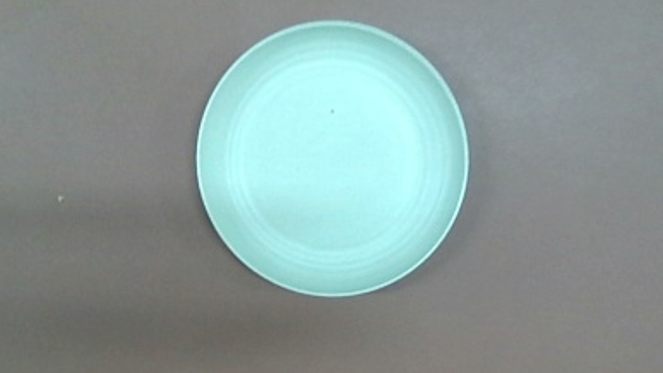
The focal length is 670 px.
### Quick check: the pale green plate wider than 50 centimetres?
No.

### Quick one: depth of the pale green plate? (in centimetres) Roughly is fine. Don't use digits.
Fifty-seven centimetres.

